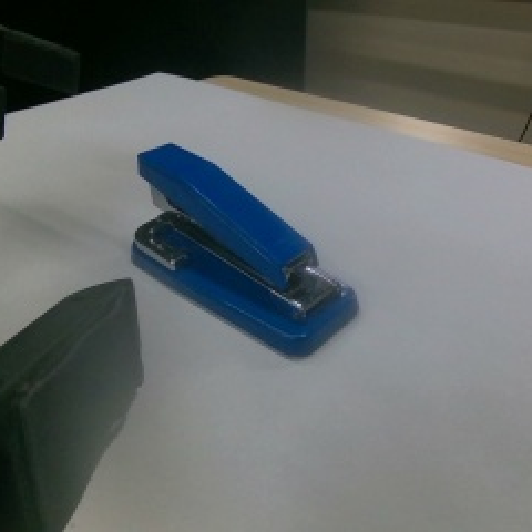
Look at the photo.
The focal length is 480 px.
1. What distance is the blue stapler at pixel (218, 247) from the camera at? Roughly is fine.
It's 0.24 m away.
2. I'm curious how wide the blue stapler at pixel (218, 247) is. Roughly is fine.
Probably around 0.06 m.
